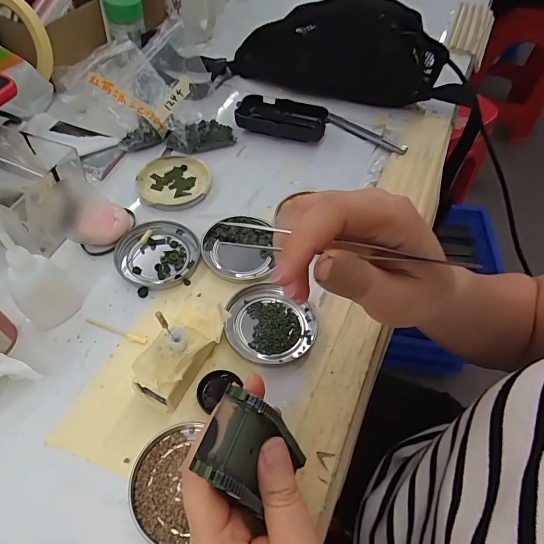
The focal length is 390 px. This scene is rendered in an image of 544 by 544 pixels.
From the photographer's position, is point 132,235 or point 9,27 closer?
point 132,235

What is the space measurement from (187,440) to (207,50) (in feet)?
1.893

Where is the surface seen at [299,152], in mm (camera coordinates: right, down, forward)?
(31, -145, 488)

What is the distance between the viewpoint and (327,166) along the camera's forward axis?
47.9 cm

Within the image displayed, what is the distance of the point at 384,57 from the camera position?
1.761 feet

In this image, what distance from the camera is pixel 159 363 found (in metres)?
0.274

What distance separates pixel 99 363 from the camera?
0.303 m

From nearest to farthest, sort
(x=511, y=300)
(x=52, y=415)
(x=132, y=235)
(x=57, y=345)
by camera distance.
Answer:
1. (x=52, y=415)
2. (x=57, y=345)
3. (x=511, y=300)
4. (x=132, y=235)

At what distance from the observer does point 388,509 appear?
12.68 inches

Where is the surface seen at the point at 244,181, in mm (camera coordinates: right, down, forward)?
(-32, -100, 442)

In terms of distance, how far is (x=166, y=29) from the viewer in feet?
1.348

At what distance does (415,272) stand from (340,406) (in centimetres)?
13.8

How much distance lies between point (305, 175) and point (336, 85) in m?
0.199

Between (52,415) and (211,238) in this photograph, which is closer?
(52,415)

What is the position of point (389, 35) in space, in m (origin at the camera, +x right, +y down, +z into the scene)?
(0.141, -0.288, 0.510)

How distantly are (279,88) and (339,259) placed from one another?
0.466 metres

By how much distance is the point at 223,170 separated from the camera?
0.445 metres

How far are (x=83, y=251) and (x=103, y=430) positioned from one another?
0.178 metres

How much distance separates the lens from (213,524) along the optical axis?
0.168 meters

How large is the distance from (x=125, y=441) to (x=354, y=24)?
52.2cm

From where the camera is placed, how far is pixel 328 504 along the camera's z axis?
26.0 centimetres

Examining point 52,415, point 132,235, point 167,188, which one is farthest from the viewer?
point 167,188

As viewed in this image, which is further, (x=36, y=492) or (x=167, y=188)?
(x=167, y=188)
